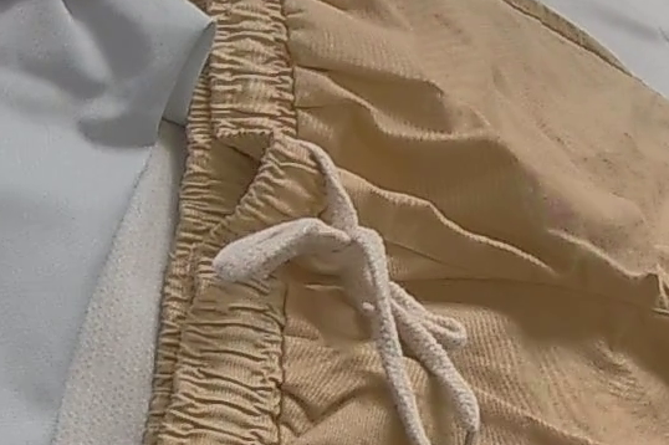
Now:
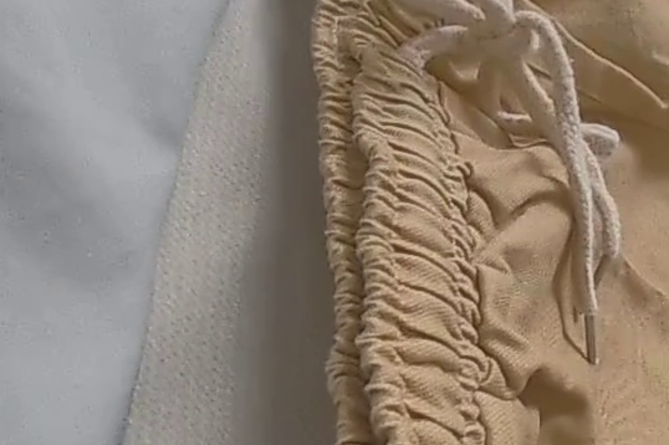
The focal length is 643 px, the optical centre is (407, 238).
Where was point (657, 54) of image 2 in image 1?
[551, 228]
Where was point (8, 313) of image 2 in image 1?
out of view
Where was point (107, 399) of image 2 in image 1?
out of view
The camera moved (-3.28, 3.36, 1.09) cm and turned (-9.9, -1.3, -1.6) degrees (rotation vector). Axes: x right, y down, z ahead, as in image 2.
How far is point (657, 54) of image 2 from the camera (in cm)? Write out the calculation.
Same point in image 1: (551, 228)
Lens distortion: too large to triangulate
Estimated depth ≈ 25.1 cm
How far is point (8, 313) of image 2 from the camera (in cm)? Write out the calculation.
Same point in image 1: out of view, so can't triangulate
Estimated depth ≈ 9.8 cm
